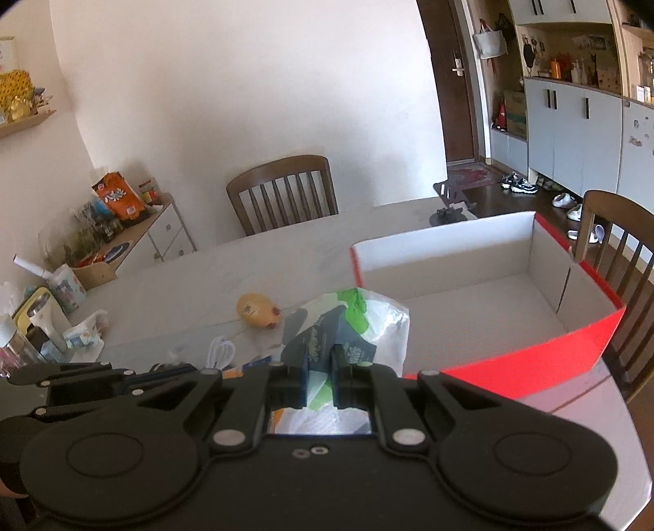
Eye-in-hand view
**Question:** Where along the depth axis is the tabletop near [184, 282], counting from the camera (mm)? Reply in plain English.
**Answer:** About 652 mm from the camera.

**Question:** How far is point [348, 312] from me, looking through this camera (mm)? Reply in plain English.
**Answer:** That's 155 mm.

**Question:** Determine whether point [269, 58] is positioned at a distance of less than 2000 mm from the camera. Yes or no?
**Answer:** Yes

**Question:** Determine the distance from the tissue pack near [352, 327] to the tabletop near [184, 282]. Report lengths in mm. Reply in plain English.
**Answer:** Somewhere around 598 mm.

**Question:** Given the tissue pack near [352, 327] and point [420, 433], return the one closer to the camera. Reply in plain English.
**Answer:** Point [420, 433] is in front.

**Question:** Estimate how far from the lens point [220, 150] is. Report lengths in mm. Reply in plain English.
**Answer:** Estimated at 1193 mm.

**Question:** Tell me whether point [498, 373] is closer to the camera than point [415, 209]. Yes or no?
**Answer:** Yes

